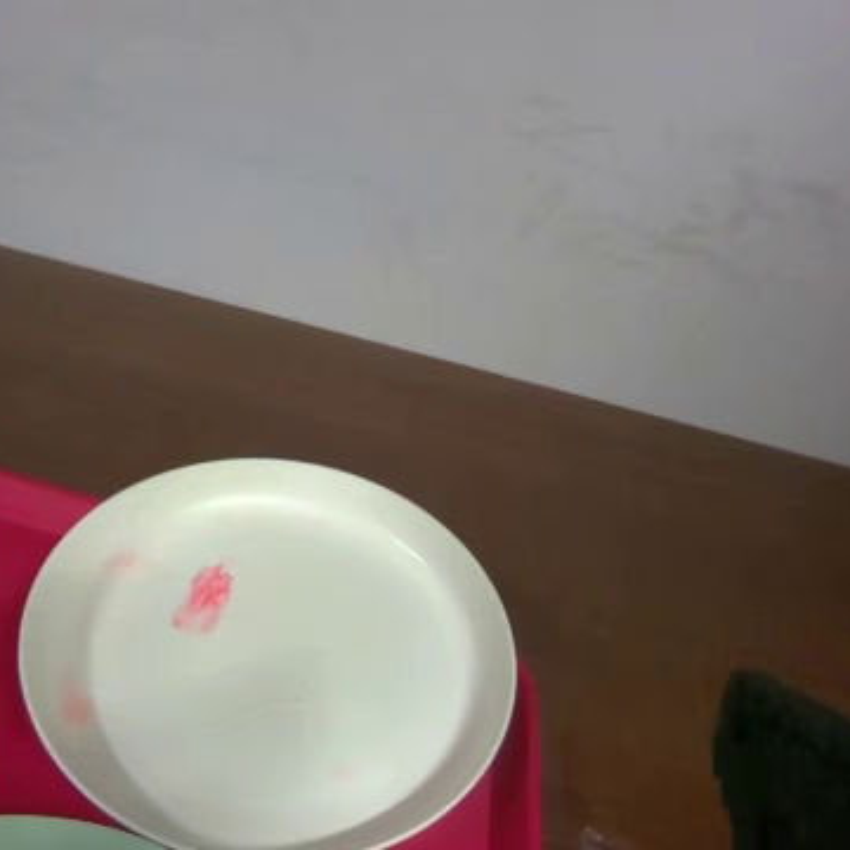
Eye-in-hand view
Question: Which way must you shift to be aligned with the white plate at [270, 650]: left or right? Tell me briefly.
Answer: Going by the photo, left.

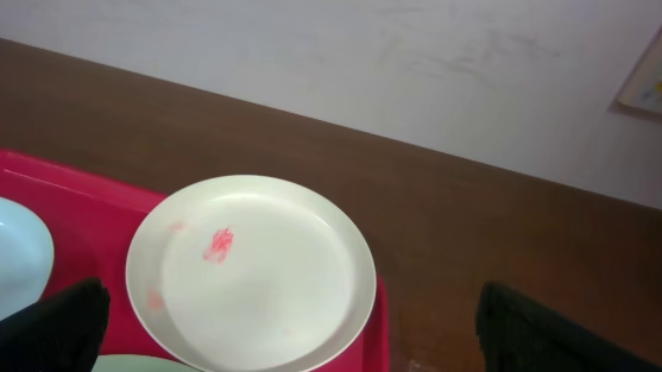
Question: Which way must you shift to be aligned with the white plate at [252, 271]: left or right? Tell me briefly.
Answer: Going by the photo, left.

